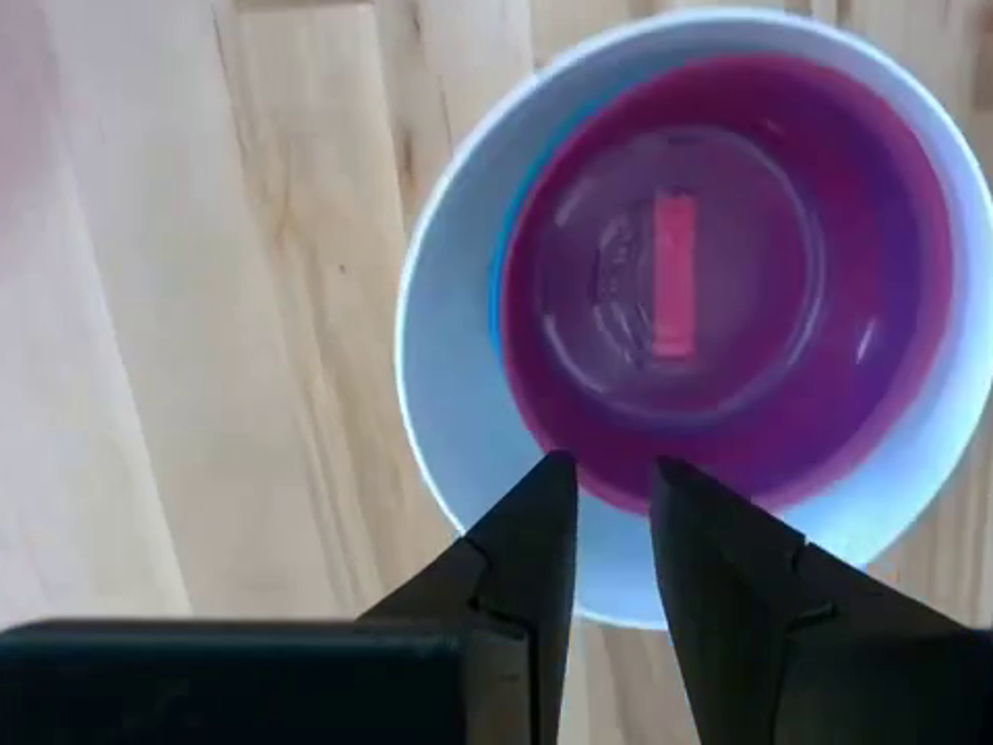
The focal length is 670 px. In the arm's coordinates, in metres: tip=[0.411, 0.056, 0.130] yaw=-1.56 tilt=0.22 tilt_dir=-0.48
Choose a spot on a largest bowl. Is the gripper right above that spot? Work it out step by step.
Largest bowl: pixel (472, 441)
Going straight down, the gripper lands at: (564, 403)
Gap right in the picture: about -0.026 m
Gap up in the picture: about -0.006 m
Picture right, in the arm's axes = (cos(yaw), sin(yaw)) = (cos(-1.56), sin(-1.56)) = (0.011, -1.000)
Picture up, in the arm's axes = (-sin(yaw), cos(yaw)) = (1.000, 0.011)
Move = gap right * picture right + gap up * picture up = -0.026 * (0.011, -1.000) + (-0.006) * (1.000, 0.011) = (-0.006, 0.026) m
Target = tip + move = (0.411, 0.056) + (-0.006, 0.026) = (0.405, 0.082) m
Length of the move = sqrt((-0.006)^2 + 0.026^2) = 0.027 m
Lined up (within 0.02 m)? 0.027 >= 0.02, so no
